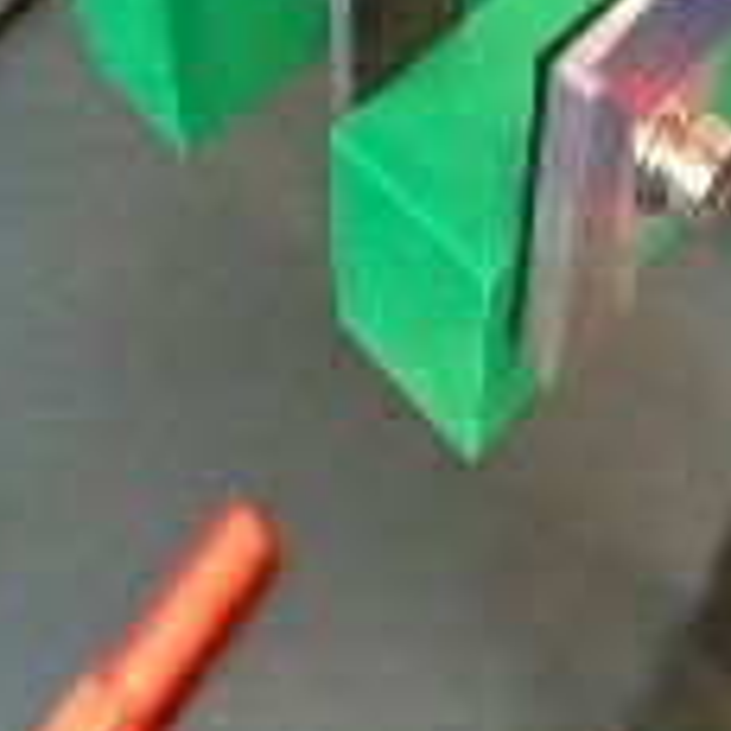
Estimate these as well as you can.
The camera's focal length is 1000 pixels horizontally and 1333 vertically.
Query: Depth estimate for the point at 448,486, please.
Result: about 10.2 in
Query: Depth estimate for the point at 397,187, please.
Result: about 5.6 in
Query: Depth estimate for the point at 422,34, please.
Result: about 6.2 in
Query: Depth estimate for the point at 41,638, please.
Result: about 9.9 in
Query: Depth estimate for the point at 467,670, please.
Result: about 9.3 in
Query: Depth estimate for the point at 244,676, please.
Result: about 9.5 in
